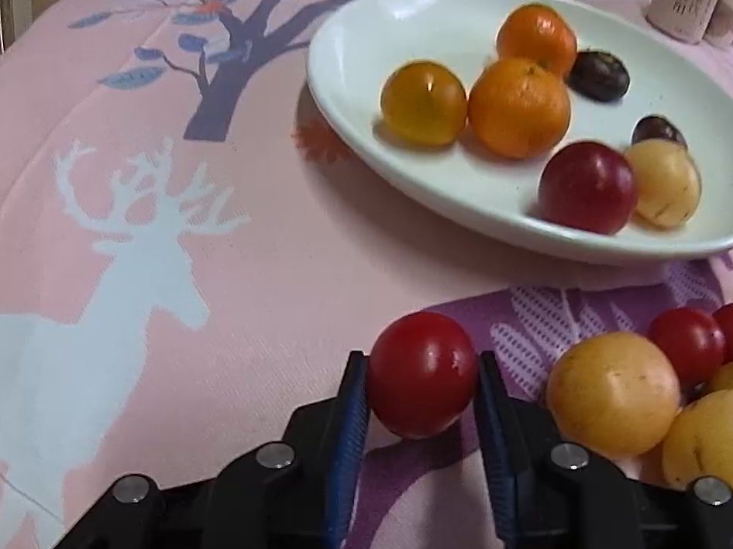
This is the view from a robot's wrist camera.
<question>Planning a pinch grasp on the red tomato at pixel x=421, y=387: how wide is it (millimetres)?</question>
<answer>26 mm</answer>
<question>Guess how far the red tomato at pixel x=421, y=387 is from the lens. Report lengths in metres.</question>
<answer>0.106 m</answer>
